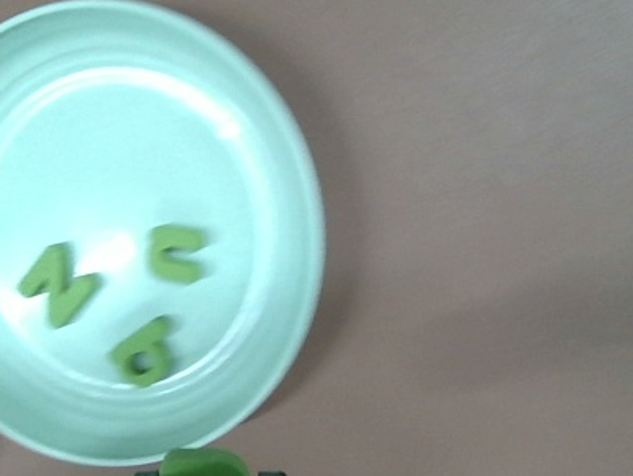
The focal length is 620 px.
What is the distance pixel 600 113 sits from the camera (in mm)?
255

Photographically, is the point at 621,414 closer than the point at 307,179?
No

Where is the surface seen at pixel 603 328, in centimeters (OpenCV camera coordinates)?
(11.5, 3.7, 26.0)

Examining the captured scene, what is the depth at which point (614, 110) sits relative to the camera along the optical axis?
254 mm

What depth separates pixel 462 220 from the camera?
0.263m

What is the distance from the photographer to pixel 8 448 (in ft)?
0.968

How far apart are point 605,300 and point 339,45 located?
150mm

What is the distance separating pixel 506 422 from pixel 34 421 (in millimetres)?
212

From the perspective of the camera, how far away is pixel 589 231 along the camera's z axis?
25.8 centimetres

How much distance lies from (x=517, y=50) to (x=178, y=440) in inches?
8.36

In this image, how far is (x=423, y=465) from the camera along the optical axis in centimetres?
27.1

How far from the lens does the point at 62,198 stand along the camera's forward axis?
27.6cm

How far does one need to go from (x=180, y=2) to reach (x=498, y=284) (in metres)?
0.182

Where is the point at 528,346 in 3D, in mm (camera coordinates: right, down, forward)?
(87, 45, 263)

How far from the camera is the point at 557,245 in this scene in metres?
0.259

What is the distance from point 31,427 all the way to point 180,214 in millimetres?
122

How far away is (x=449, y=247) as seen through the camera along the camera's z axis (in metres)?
0.264

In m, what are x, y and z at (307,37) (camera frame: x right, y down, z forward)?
(-0.004, -0.084, 0.266)

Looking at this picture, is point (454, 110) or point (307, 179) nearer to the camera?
point (307, 179)

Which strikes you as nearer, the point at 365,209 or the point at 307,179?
the point at 307,179
